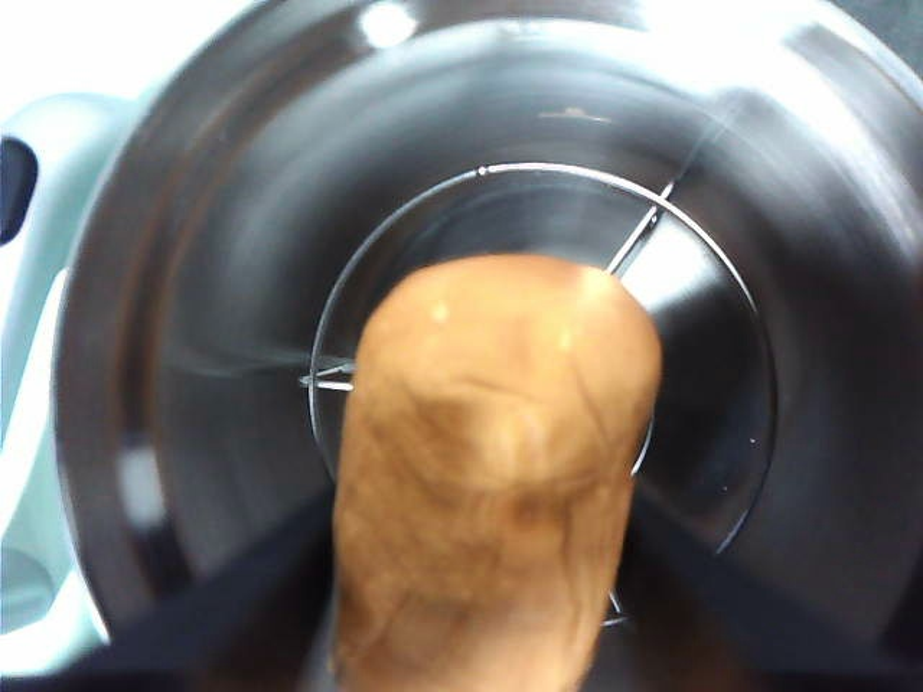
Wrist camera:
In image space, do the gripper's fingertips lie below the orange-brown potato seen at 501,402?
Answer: yes
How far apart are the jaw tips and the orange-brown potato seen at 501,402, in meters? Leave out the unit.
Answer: 0.046
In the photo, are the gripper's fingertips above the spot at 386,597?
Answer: yes
